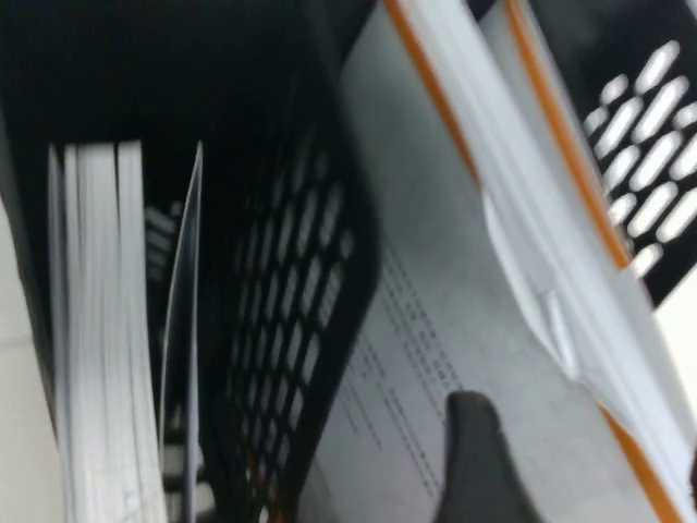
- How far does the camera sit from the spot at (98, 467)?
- The spot at (98, 467) sits about 0.149 m away.
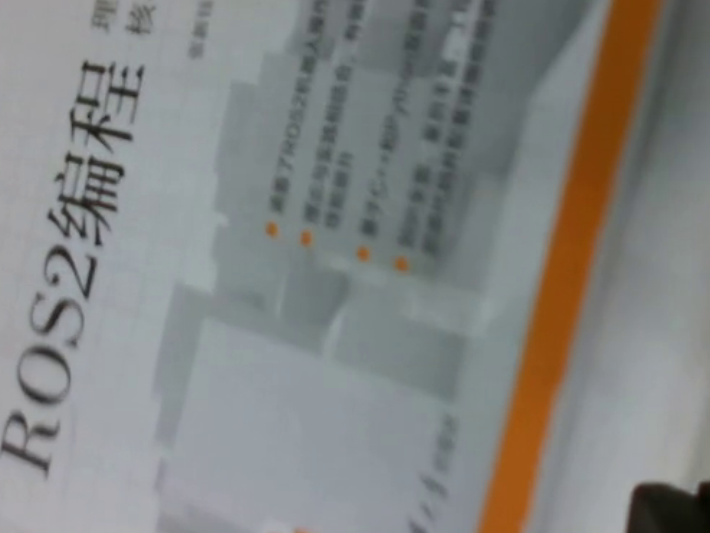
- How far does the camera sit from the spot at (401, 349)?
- The spot at (401, 349) sits about 0.201 m away.
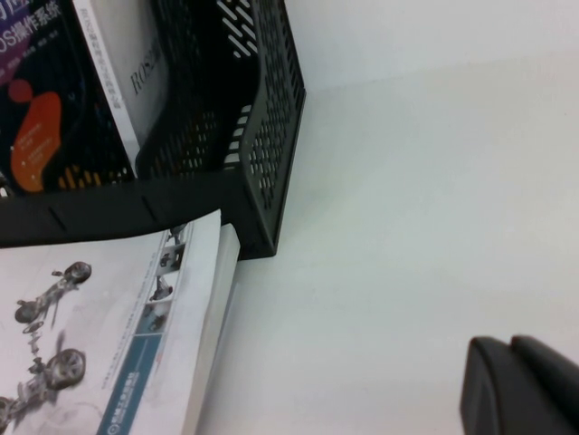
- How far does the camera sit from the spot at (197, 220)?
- The spot at (197, 220) sits about 0.420 m away.
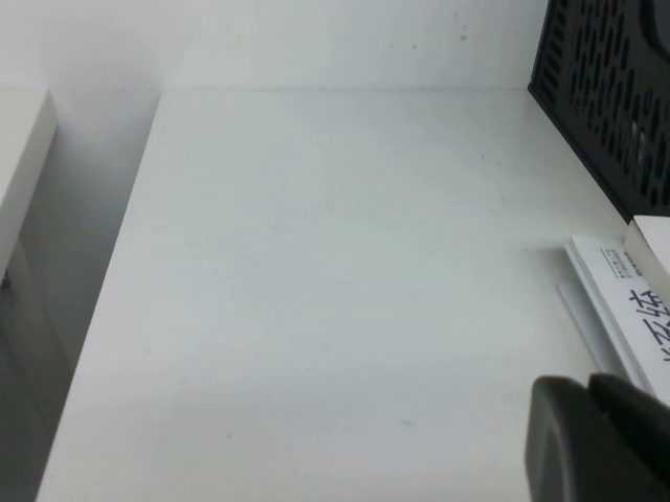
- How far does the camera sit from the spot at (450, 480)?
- The spot at (450, 480) sits about 0.278 m away.
